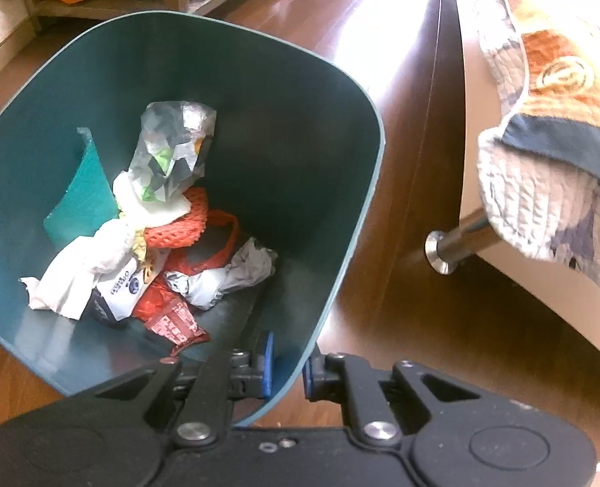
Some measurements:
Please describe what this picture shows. A black gripper is at the rim of a dark teal bin containing assorted crumpled litter, on a shiny brown wooden floor beside a piece of furniture with a metal leg and a patterned fabric cover.
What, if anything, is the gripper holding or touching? The gripper has its jaws on either side of the rim of a dark teal bin.
Say how much deeper the point at (433, 115) sits than the dark wooden floor near (401, 188). Roughly is fine. Approximately 10 cm
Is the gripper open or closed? Partly open, around a rim
